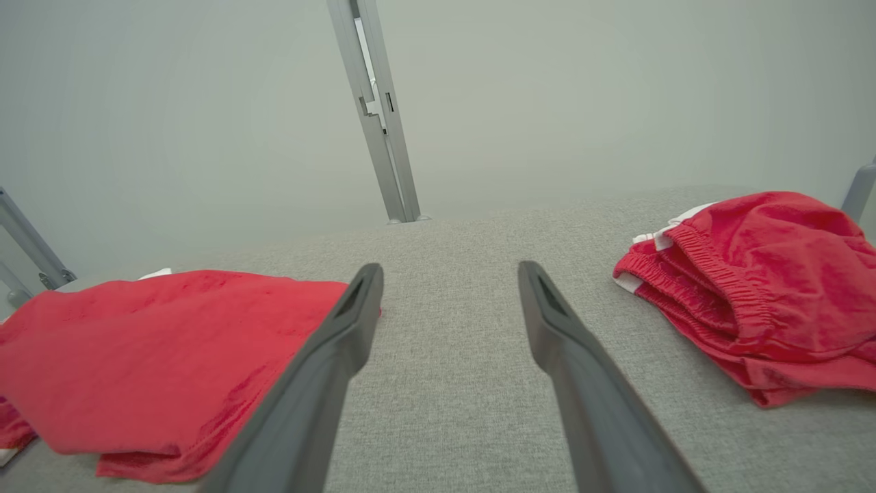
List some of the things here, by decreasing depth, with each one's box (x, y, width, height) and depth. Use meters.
1. grey metal post: [328, 0, 78, 223], 0.597 m
2. red cloth: [0, 270, 346, 213], 0.223 m
3. red cloth: [614, 192, 262, 215], 0.183 m

